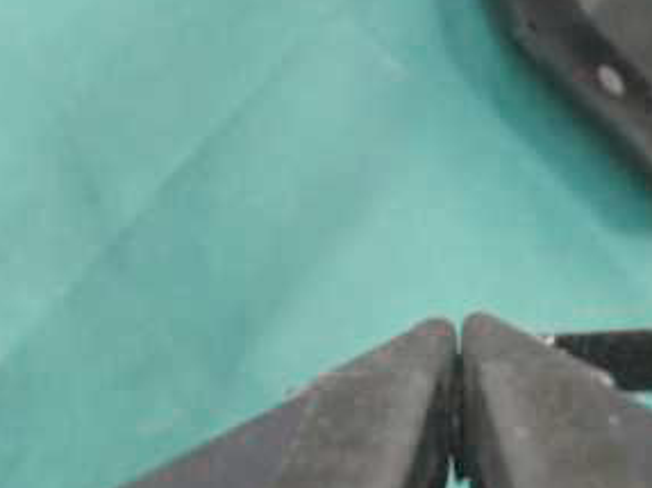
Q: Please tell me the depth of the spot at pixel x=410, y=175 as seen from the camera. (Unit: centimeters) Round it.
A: about 45 cm
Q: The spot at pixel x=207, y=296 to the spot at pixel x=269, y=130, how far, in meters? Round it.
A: about 0.07 m
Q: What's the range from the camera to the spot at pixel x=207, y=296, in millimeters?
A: about 379 mm
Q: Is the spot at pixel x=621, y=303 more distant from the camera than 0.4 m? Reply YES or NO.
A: YES
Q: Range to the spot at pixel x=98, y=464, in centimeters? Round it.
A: about 33 cm
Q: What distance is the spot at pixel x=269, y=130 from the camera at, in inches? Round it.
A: about 17 in
